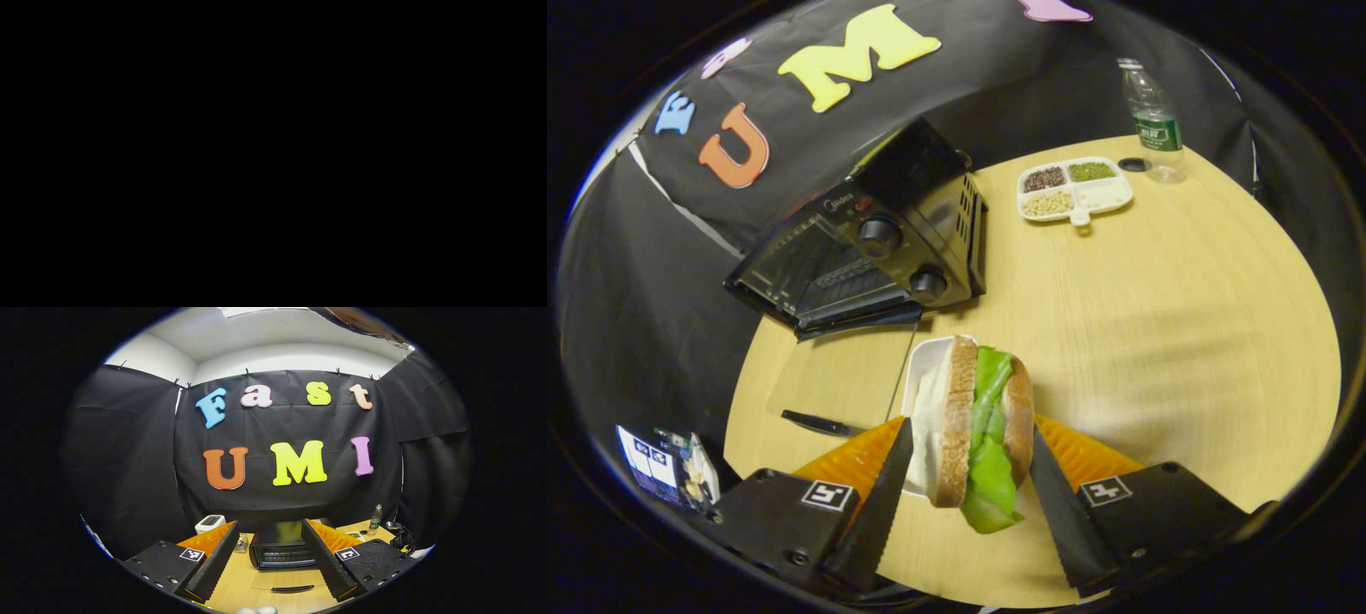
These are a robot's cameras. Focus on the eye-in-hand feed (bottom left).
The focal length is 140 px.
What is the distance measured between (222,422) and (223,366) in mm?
744

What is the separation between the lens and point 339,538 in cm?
8.8

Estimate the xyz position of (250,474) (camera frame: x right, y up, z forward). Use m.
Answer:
(-0.119, -0.068, 0.766)

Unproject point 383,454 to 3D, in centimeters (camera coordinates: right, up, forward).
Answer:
(76.9, 7.1, 70.6)

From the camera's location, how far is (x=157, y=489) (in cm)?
58.5

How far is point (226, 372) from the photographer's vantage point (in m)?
0.868

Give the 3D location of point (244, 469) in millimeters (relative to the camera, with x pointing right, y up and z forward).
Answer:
(-152, -35, 771)

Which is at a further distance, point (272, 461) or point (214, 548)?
point (272, 461)

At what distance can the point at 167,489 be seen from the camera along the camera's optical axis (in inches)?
25.77

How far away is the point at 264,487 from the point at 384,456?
84.7 centimetres

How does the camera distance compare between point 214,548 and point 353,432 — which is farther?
point 353,432

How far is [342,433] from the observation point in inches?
29.38

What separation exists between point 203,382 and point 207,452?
0.688m

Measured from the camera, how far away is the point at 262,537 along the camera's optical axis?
16.23 inches

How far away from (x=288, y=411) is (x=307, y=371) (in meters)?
0.469

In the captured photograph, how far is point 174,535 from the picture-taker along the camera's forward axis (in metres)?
0.617

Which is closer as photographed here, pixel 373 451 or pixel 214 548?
pixel 214 548

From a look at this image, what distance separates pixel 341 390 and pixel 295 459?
2.290 feet

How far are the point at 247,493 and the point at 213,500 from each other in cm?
23.3

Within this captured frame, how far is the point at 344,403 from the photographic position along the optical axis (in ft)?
2.482

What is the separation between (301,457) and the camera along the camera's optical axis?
763 millimetres
